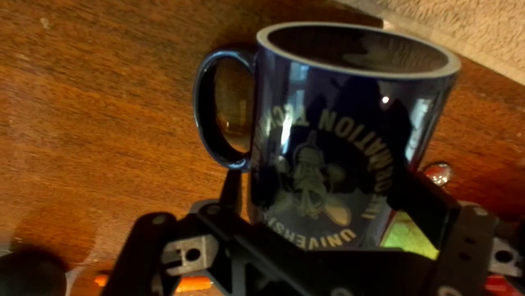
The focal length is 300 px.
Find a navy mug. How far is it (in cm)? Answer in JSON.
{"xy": [354, 81], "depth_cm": 9.6}
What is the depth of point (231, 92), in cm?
18.0
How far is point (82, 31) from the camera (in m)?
0.159
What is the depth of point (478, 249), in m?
0.087
